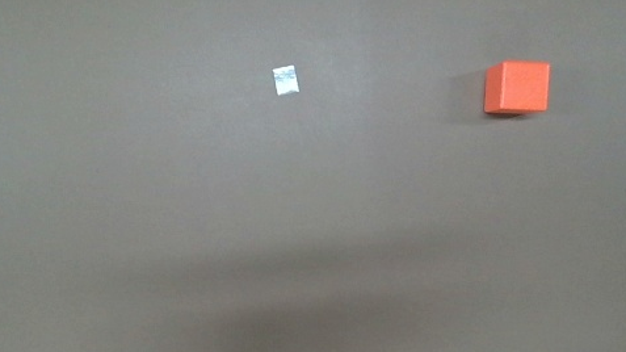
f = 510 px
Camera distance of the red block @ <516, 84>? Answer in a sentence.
The z-distance from the camera to the red block @ <516, 84> is 51.7 centimetres.
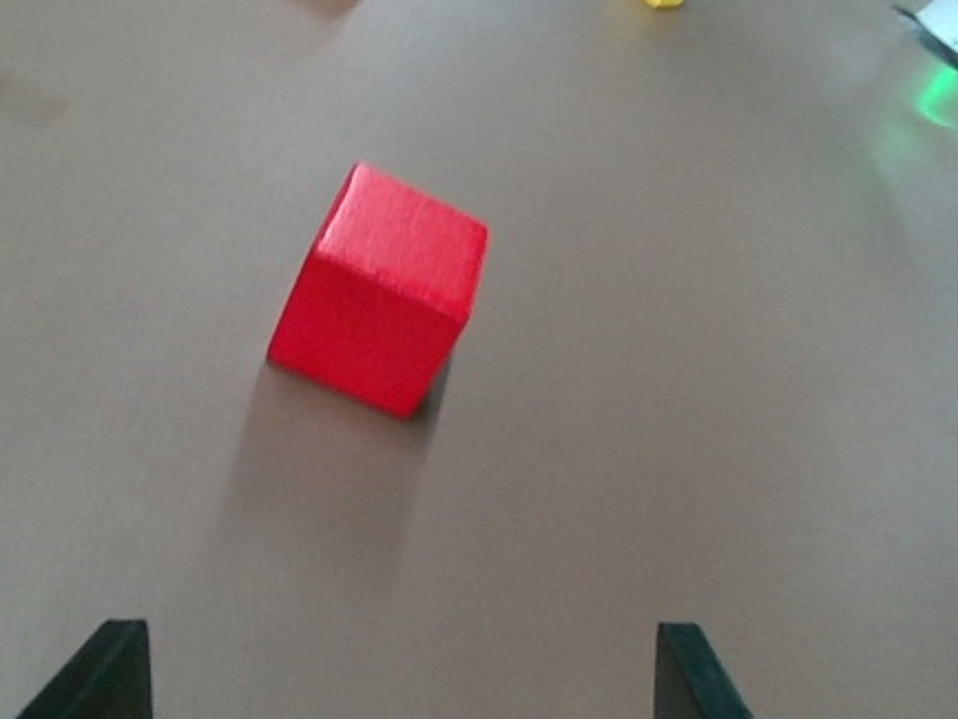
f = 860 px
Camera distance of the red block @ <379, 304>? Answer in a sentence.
The z-distance from the camera to the red block @ <379, 304> is 24.5 centimetres.
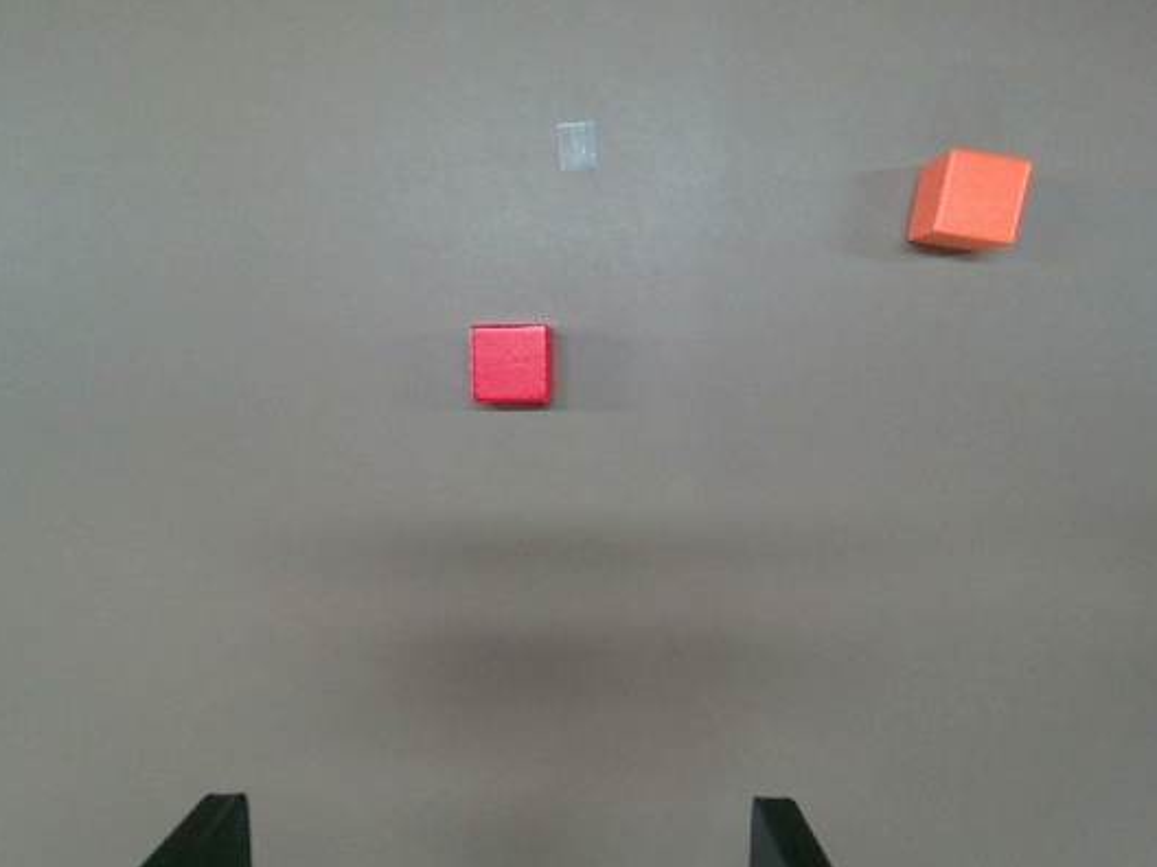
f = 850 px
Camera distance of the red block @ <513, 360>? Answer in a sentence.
The z-distance from the camera to the red block @ <513, 360> is 53.6 centimetres.
